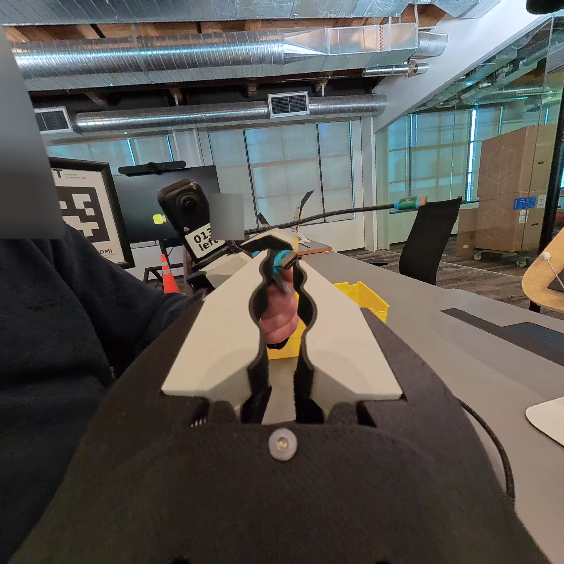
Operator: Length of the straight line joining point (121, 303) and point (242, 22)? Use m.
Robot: 3.92m
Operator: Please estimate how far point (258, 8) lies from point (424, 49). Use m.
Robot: 2.28m
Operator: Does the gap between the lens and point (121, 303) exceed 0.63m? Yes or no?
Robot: no
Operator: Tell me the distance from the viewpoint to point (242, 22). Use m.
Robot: 2.79m
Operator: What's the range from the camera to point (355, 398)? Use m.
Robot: 0.06m
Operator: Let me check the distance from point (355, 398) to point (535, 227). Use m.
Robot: 4.32m
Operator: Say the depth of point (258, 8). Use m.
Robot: 2.15m
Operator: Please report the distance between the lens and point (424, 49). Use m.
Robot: 3.04m
